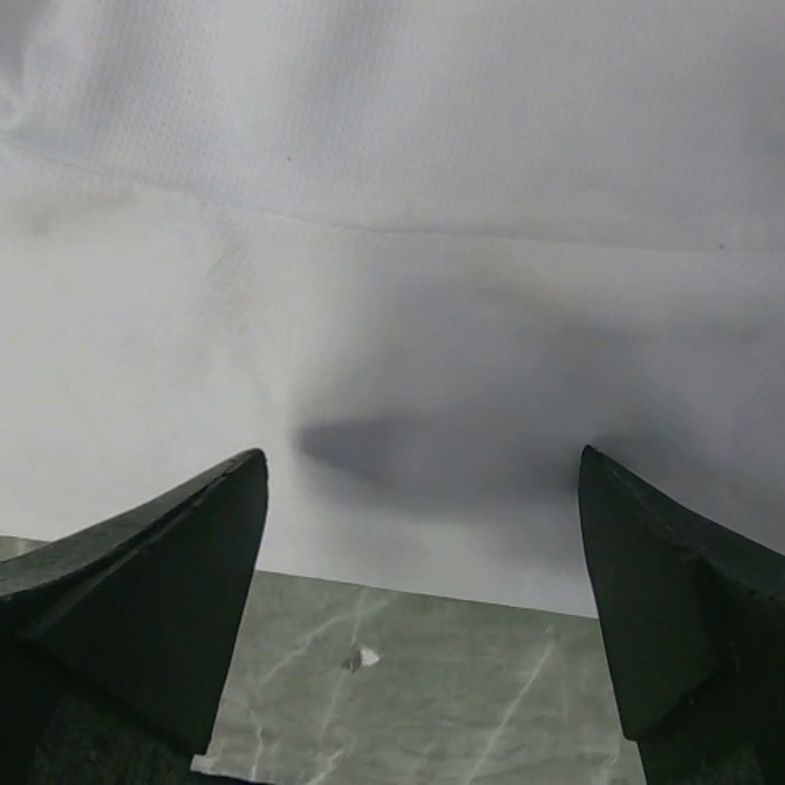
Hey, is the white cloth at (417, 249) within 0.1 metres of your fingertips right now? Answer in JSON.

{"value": true}

